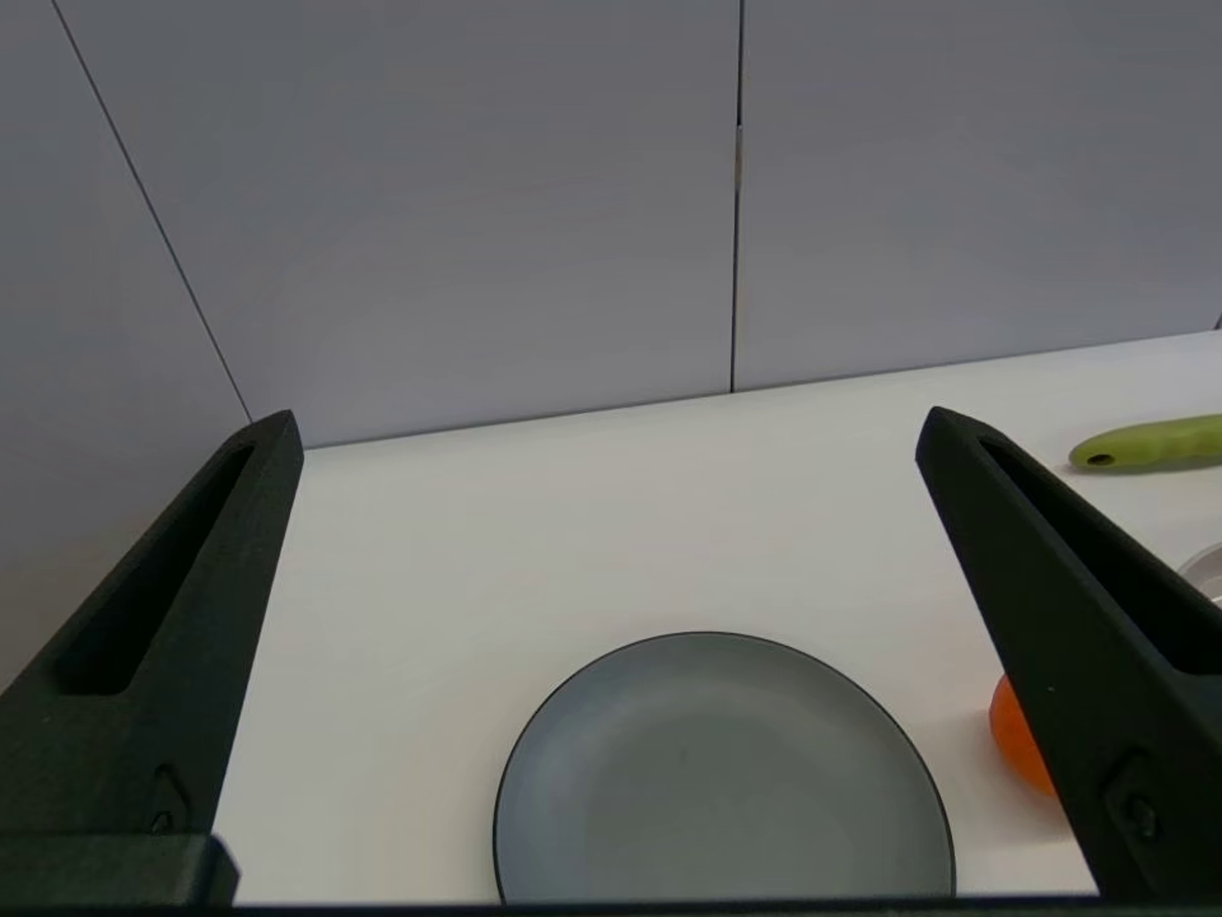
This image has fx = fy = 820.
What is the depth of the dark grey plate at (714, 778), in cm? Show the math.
Physical size ≈ 21.7 cm
Edges: (505, 769), (923, 763)
Size in the image = sqrt((923 - 505)^2 + (769 - 763)^2) = 418 px
Distance from the camera = focal length * physical size / size in the image = 820 * 21.7 / 418 = 42.6 cm
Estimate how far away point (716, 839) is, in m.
0.42
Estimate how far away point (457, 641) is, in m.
0.54
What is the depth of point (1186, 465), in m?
0.57
